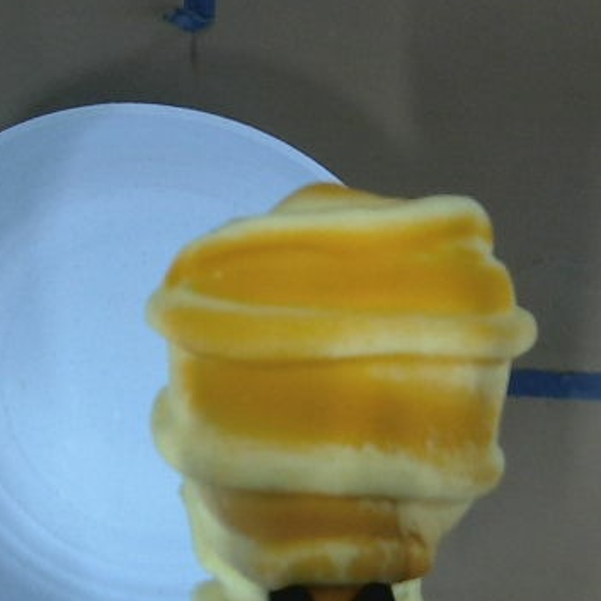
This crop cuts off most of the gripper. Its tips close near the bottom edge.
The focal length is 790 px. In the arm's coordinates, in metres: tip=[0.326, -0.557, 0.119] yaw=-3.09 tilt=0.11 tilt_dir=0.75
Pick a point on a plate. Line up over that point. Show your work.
Plate: at (9, 360)
Spot straight below the gripper: (327, 405)
Error right in the picture ≈ -0.113 m
Error up in the picture ≈ 0.018 m
Picture right, in the arm's axes = (cos(yaw), sin(yaw)) = (cos(-3.09), sin(-3.09)) = (-0.999, -0.052)
Picture up, in the arm's axes = (-sin(yaw), cos(yaw)) = (0.052, -0.999)
Move = error right × picture right + error up × picture up = -0.113 × (-0.999, -0.052) + 0.018 × (0.052, -0.999) = (0.114, -0.012) m
Goal = tip + move = (0.326, -0.557) + (0.114, -0.012) = (0.440, -0.569) m
Distance to move = √(0.114² + (-0.012)²) = 0.115 m
Lined up already (within 0.02 m)? 0.115 ≥ 0.02, so no
